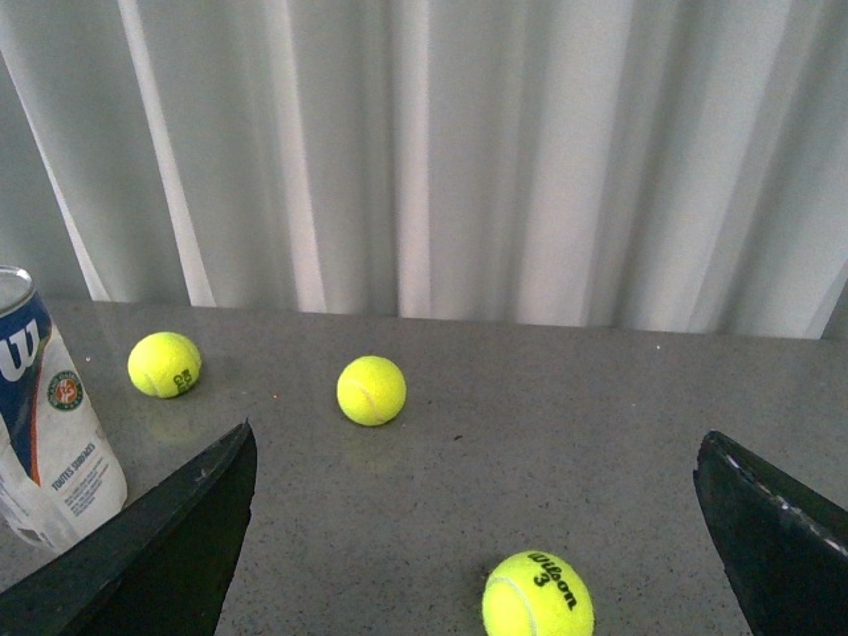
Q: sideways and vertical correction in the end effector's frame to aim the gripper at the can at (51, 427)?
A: left 25.3 cm, then down 16.0 cm
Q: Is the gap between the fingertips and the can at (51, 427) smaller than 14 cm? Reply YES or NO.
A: NO
